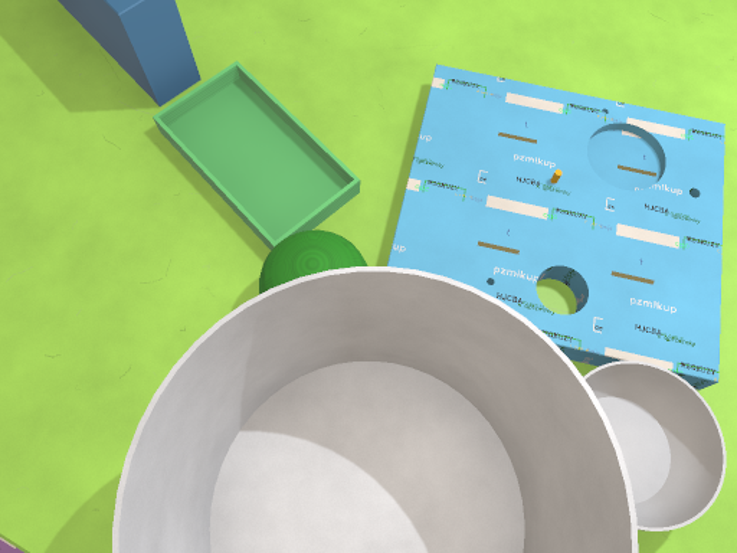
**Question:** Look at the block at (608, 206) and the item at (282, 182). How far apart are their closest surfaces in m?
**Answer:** 0.031

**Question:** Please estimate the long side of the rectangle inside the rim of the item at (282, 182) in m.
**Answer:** 0.127

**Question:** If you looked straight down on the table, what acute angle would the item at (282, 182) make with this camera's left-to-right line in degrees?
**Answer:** 47

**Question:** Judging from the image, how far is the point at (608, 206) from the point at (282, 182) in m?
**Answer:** 0.219

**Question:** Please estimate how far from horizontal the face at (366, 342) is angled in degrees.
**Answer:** 87

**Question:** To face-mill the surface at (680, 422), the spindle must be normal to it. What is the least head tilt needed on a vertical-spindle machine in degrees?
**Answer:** 60

